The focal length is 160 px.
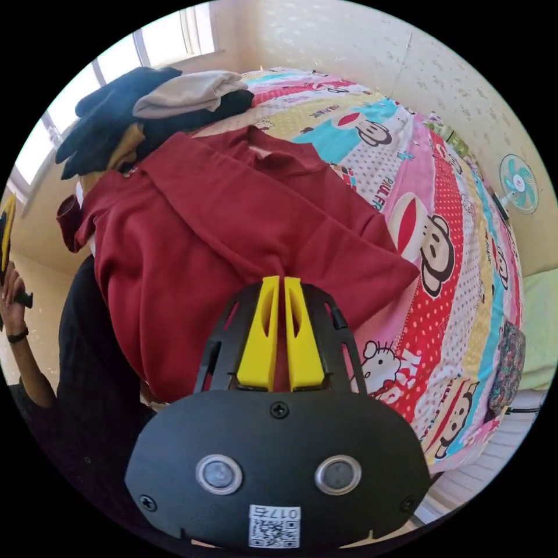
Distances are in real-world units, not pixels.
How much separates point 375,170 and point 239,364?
15.24 inches

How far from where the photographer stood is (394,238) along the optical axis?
211 millimetres

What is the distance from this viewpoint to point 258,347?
7.1cm

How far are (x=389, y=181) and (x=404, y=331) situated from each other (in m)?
0.286

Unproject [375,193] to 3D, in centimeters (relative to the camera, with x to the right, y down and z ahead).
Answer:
(17.4, -16.2, 23.4)

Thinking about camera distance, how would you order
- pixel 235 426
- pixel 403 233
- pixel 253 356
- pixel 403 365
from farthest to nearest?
pixel 403 233
pixel 403 365
pixel 253 356
pixel 235 426

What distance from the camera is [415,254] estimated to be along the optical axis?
200mm

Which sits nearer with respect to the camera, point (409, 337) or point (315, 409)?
point (315, 409)

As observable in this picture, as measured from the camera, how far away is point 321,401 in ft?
0.150

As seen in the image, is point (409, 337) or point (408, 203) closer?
point (409, 337)

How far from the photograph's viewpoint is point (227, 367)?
63 mm

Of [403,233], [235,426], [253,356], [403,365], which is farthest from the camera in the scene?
[403,233]

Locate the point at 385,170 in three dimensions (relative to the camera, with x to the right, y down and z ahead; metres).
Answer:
(0.229, -0.244, 0.250)

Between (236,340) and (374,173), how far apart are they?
36.8 cm

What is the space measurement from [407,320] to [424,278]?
0.079 m

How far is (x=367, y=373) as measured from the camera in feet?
0.508

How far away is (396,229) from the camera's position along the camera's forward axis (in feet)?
0.708

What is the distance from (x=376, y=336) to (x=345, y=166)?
0.294 m

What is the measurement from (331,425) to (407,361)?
0.196 metres

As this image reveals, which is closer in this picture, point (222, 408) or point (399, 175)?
point (222, 408)

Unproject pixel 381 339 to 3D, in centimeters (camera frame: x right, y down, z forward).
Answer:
(12.3, 6.6, 16.6)

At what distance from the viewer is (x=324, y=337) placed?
0.075 metres

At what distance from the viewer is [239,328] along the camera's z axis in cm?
8.0
